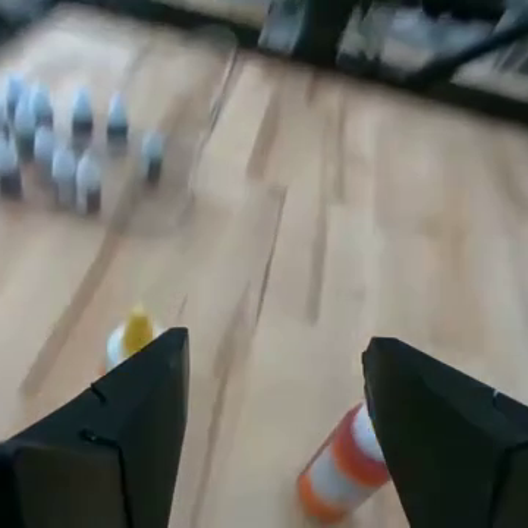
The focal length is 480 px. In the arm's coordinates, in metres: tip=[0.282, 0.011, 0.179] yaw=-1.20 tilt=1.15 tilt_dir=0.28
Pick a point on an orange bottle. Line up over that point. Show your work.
Orange bottle: at (345, 462)
Where the gripper would land: below the picture
Gap right in the picture ≈ 0.065 m
Gap up in the picture ≈ 0.032 m
Picture right, in the arm's axes = (cos(yaw), sin(yaw)) = (cos(-1.20), sin(-1.20)) = (0.362, -0.932)
Picture up, in the arm's axes = (-sin(yaw), cos(yaw)) = (0.932, 0.362)
Move = gap right · picture right + gap up · picture up = 0.065 · (0.362, -0.932) + 0.032 · (0.932, 0.362) = (0.053, -0.049) m
New position = tip + move = (0.282, 0.011) + (0.053, -0.049) = (0.335, -0.038) m
Length of the move = √(0.053² + (-0.049)²) = 0.072 m
Lined up before the move (within 0.02 m)? 0.072 ≥ 0.02, so no
